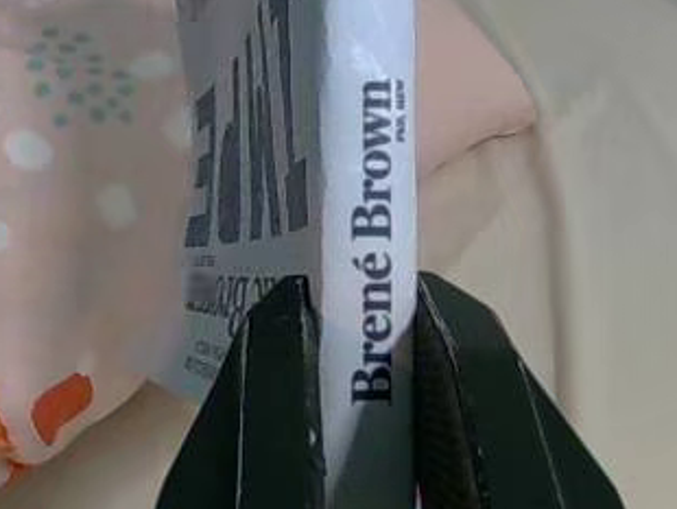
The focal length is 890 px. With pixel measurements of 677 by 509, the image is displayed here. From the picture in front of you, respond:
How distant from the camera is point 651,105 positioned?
71.5 cm

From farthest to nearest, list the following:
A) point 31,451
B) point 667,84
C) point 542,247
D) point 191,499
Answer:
point 667,84
point 542,247
point 31,451
point 191,499

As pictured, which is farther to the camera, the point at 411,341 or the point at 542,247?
the point at 542,247

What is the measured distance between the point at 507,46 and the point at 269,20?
63.2cm

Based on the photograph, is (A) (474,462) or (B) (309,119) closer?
(A) (474,462)

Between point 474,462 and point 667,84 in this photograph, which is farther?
point 667,84

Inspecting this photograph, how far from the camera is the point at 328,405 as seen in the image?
0.10 m

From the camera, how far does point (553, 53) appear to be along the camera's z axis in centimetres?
73.2

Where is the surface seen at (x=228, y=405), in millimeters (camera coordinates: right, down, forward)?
(-10, 14, 82)

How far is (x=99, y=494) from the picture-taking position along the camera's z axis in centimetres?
39.7

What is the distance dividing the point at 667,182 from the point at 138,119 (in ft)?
1.36

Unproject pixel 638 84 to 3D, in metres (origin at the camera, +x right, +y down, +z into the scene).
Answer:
(0.245, -0.140, 0.733)

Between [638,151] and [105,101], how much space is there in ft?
1.42

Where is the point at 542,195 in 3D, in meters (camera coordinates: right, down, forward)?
(0.137, -0.041, 0.608)

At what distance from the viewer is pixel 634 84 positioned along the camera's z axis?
0.73 metres

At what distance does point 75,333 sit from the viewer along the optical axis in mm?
348

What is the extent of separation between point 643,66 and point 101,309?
559 millimetres

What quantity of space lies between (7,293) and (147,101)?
4.51 inches

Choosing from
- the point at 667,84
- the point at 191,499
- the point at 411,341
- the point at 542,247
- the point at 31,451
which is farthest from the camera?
the point at 667,84

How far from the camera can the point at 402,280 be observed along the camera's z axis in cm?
9.8

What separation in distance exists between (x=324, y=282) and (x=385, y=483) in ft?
0.07

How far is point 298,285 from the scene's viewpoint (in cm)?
10.1

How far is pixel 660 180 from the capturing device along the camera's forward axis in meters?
0.65
